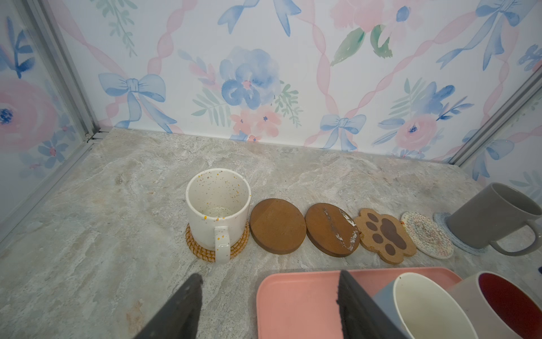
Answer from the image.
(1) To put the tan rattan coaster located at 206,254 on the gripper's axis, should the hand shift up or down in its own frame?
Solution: down
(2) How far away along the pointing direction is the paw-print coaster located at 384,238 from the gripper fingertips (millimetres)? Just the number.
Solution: 223
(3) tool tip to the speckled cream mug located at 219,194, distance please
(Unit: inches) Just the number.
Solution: 9.7
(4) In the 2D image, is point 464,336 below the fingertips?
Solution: yes
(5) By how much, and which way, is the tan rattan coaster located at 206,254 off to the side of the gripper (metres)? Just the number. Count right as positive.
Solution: -0.095
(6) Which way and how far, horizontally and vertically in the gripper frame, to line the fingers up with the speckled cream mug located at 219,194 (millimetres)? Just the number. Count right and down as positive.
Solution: [-83, 92]
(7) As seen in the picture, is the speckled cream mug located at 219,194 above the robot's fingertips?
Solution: yes
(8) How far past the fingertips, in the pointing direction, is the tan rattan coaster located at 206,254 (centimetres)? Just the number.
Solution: 14.8
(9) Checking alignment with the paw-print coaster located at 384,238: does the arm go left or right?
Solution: right
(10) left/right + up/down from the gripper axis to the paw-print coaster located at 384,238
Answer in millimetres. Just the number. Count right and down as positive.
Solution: [237, 195]
